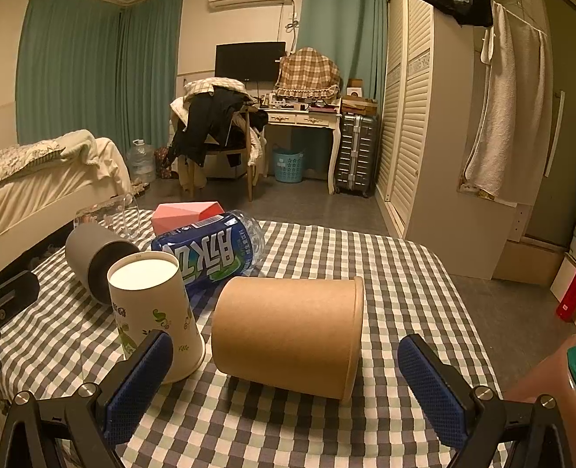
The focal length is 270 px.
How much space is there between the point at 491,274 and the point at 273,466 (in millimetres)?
1595

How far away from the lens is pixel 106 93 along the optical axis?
252.8 centimetres

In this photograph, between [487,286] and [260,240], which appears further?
[487,286]

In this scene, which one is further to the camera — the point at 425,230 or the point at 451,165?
the point at 425,230

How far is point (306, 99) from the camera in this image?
2.253 metres

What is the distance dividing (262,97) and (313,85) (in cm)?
52.1

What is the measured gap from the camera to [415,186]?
1.136 meters

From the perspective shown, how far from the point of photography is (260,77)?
239.9cm

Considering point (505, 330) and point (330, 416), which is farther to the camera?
point (505, 330)

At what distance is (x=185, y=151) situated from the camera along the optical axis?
1690mm

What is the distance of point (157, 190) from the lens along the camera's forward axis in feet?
7.532

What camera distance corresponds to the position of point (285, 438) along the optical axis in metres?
0.137

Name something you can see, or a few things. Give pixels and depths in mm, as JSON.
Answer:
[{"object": "blue-labelled plastic bottle", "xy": [216, 250], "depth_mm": 256}]

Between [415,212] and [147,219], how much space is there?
3.670 ft

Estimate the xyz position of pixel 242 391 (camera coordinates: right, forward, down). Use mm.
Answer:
(-33, 170, 113)

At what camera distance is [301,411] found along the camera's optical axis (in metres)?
0.158

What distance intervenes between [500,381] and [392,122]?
1.887m

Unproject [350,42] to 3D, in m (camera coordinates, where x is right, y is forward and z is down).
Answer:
(0.599, 2.106, -1.876)
